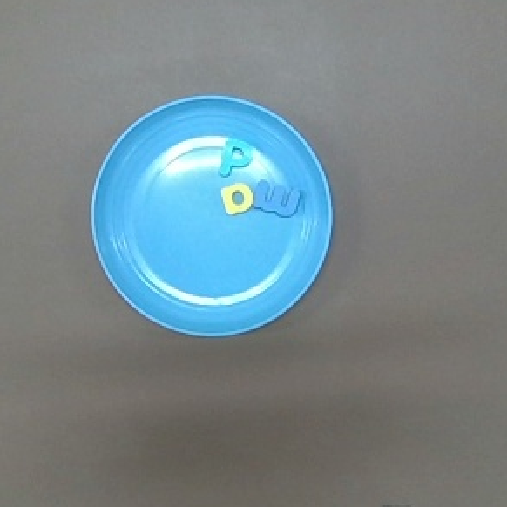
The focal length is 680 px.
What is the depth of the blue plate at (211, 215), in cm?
56.1
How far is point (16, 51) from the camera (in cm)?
56.4
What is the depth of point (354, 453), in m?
0.598
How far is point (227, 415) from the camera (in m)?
0.597
